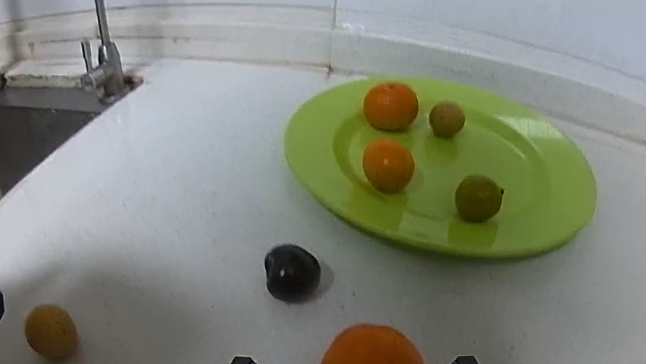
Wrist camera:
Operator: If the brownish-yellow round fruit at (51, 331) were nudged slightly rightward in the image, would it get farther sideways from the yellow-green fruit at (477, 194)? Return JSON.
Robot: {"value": "no"}
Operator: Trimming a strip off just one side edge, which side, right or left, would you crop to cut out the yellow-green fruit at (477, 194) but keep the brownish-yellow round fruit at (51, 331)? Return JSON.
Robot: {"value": "right"}
